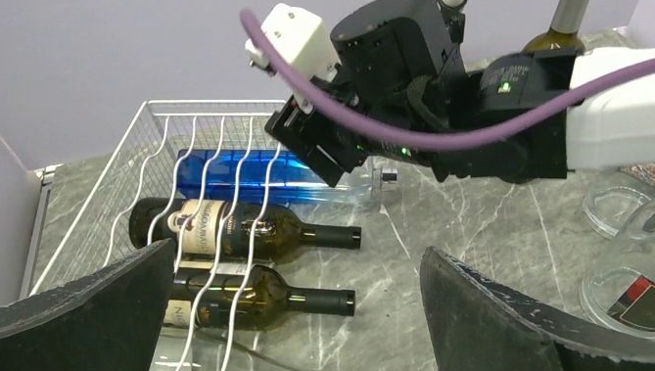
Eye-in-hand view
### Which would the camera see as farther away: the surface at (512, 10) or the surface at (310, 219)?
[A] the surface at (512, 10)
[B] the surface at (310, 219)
A

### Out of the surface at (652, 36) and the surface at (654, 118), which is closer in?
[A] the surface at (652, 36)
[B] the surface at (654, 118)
B

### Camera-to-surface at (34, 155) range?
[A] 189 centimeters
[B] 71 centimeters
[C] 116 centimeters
B

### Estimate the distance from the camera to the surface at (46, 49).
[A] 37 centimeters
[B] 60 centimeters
B

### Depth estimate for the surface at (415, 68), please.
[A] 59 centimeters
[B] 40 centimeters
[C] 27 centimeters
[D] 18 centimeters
C

